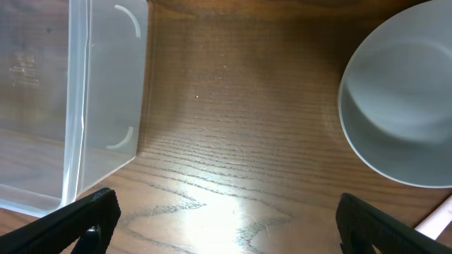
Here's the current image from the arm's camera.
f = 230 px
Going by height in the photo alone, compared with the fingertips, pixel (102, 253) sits lower.
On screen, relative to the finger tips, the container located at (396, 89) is higher.
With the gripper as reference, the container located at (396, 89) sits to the right.
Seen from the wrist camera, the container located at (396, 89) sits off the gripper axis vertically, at 2.1cm up.
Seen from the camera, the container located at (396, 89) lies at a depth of 18.6cm.
